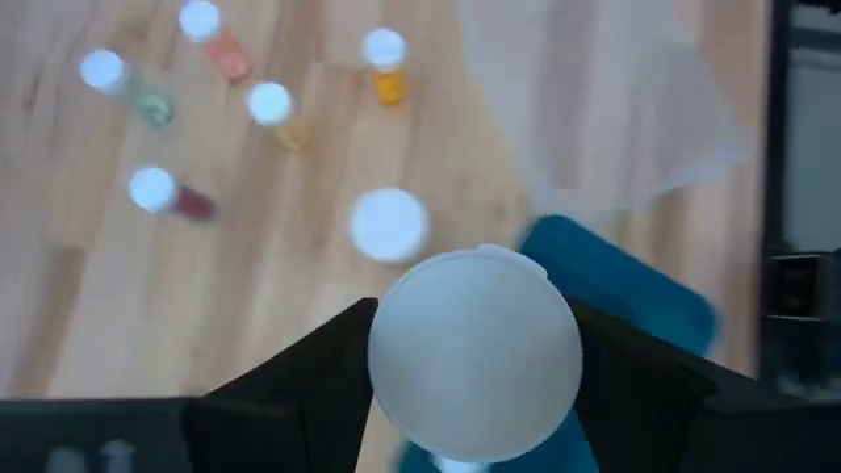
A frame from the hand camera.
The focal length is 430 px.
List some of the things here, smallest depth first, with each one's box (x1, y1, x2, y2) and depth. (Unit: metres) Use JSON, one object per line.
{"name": "white round cap", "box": [368, 246, 582, 464], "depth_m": 0.087}
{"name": "white round cap", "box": [350, 188, 431, 264], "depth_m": 0.251}
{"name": "white round cap", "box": [129, 167, 179, 214], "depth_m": 0.259}
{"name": "small vial with white cap", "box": [129, 167, 216, 221], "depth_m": 0.259}
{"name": "white round cap", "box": [247, 83, 294, 126], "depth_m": 0.268}
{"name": "small vial with white cap", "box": [247, 81, 307, 151], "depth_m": 0.268}
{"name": "small vial with white cap", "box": [80, 49, 175, 127], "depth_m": 0.270}
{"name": "white round cap", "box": [80, 49, 129, 95], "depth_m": 0.270}
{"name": "small vial with white cap", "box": [363, 29, 407, 105], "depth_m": 0.274}
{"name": "white round cap", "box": [363, 29, 406, 71], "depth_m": 0.274}
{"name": "small vial with white cap", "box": [179, 0, 252, 83], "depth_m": 0.277}
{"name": "teal plastic tray", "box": [398, 215, 716, 473], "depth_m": 0.304}
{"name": "translucent plastic sheet", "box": [459, 0, 749, 219], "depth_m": 0.335}

